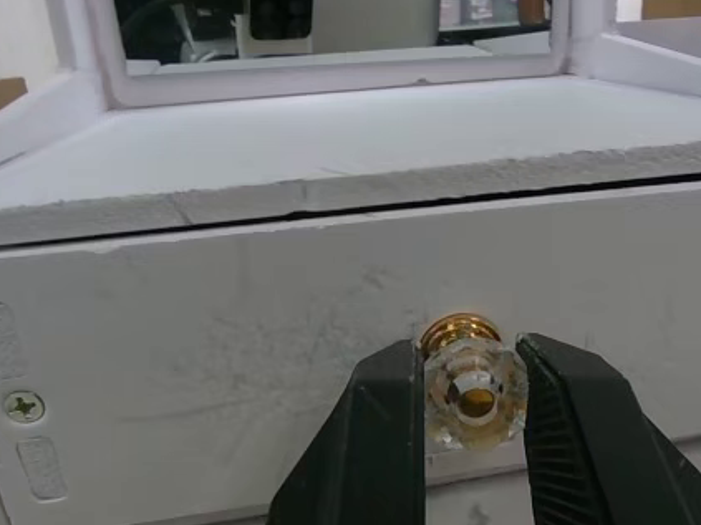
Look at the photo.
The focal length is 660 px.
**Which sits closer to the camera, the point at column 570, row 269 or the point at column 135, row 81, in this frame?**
the point at column 570, row 269

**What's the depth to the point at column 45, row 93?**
16 cm

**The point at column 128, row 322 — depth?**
10 cm

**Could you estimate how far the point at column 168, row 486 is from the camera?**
11 cm

